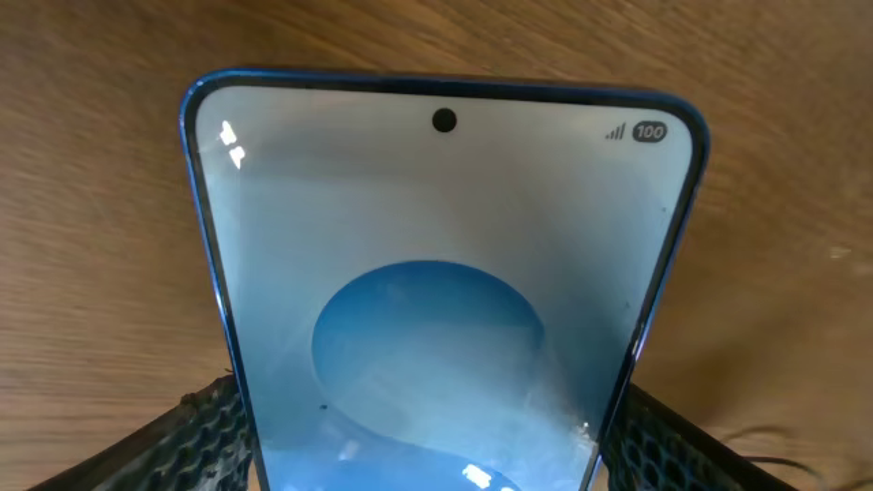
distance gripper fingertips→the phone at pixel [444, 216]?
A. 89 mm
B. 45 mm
B
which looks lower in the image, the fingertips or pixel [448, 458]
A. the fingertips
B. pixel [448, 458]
B
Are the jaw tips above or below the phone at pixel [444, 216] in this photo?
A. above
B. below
B
